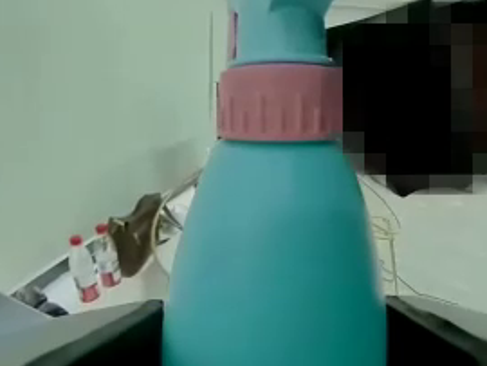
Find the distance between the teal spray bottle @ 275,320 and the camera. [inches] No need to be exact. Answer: 3 in
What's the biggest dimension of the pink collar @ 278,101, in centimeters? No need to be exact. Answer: 4 cm
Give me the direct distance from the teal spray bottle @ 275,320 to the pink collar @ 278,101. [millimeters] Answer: 61 mm
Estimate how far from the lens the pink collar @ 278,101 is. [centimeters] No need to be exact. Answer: 8 cm
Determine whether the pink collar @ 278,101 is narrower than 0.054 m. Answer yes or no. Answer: Yes
